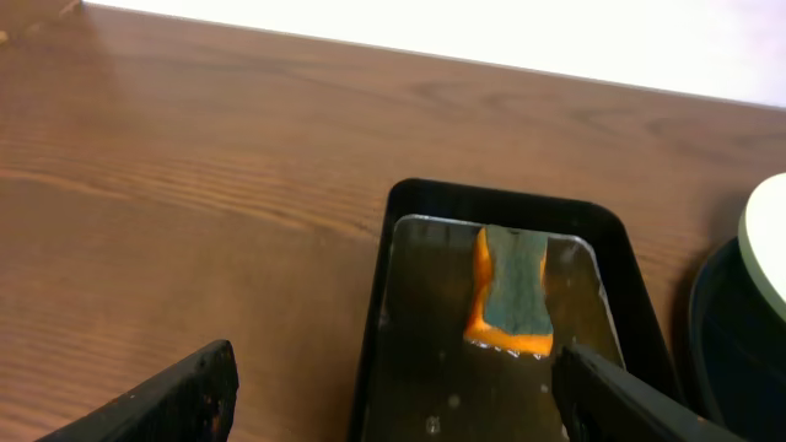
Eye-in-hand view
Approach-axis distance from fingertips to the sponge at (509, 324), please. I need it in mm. about 132 millimeters
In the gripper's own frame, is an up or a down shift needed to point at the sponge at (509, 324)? down
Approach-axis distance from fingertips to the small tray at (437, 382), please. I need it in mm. about 113 millimeters
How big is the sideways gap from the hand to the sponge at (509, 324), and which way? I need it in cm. 7.3 centimeters to the right
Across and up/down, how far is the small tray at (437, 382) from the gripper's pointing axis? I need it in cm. 2.7 centimeters to the right / 13.2 centimeters down
